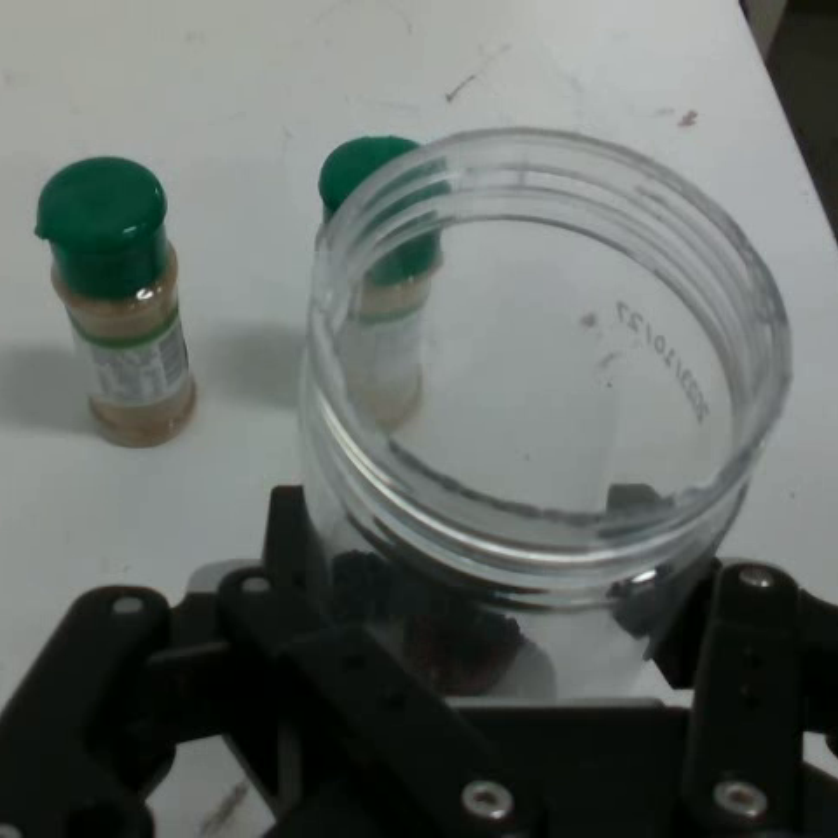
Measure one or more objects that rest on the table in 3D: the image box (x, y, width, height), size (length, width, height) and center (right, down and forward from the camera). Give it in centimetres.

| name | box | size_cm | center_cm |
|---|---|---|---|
| green-capped spice bottle | [35, 157, 161, 290] | [3.5, 3.4, 10.2] | [-9.4, -3.1, 32.9] |

